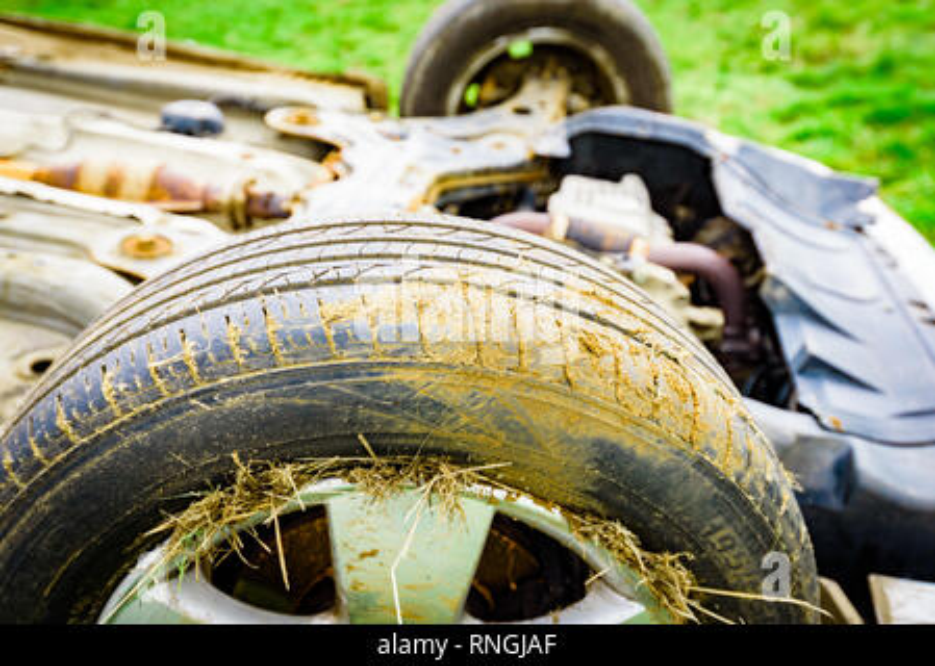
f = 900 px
The wheel rim seen at (396, 567) is at a depth of 647 mm.
